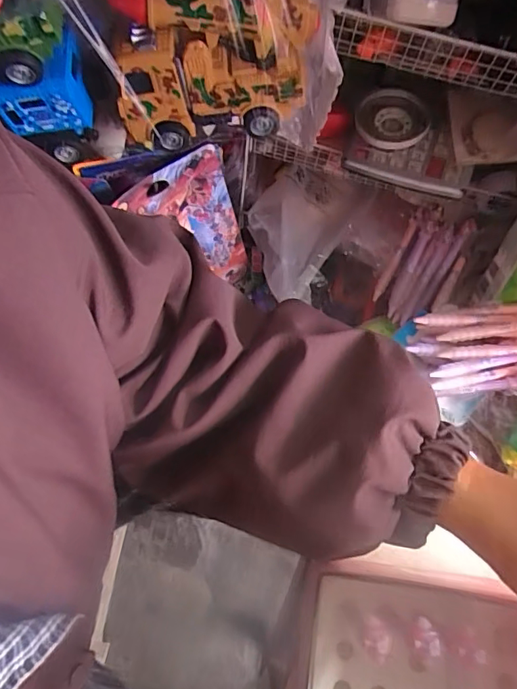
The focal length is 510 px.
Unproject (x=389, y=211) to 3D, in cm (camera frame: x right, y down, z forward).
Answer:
(16.6, -16.9, 63.1)

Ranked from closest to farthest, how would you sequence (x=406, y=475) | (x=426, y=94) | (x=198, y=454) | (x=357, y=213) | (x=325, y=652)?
(x=406, y=475), (x=198, y=454), (x=325, y=652), (x=426, y=94), (x=357, y=213)

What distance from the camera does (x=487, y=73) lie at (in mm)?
443

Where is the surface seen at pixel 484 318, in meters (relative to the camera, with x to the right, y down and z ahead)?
(0.242, -0.029, 0.537)

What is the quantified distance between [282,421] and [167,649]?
63.7 cm

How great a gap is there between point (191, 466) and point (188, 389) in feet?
0.178

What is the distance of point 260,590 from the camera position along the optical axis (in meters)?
0.811

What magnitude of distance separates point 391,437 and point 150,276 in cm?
15.8

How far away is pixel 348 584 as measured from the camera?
0.383 m

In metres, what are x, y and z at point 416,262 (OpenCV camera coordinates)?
(0.194, -0.101, 0.612)

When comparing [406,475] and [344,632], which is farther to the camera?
[344,632]

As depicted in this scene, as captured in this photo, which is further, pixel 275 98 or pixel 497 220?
pixel 497 220

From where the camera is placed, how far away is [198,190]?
1.732 ft

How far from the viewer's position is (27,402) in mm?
243

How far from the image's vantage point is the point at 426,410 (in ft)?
0.902

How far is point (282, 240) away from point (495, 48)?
0.312 metres

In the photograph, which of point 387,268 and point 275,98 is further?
point 387,268

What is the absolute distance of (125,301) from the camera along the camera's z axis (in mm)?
275

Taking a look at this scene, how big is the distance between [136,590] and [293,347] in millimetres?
662

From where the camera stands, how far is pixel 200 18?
1.090 feet

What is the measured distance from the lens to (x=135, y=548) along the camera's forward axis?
2.730 ft

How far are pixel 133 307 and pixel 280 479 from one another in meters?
0.122

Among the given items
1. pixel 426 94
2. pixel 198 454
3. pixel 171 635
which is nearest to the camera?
pixel 198 454
